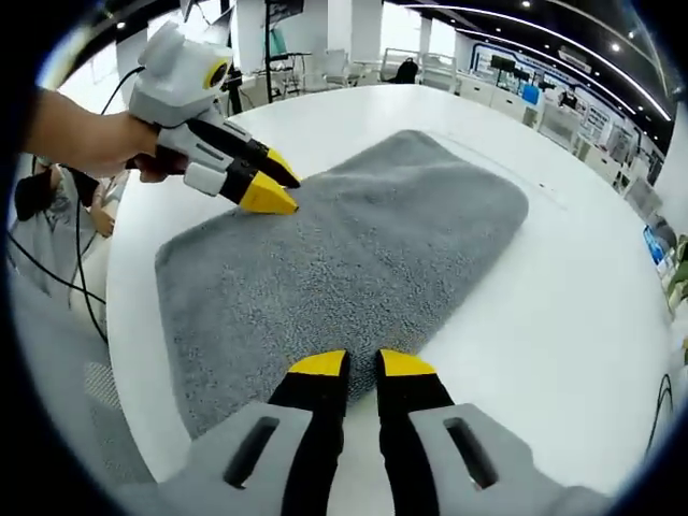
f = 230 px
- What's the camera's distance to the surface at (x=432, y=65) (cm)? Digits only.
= 207.1
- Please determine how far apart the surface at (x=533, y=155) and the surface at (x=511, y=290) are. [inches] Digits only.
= 18.3
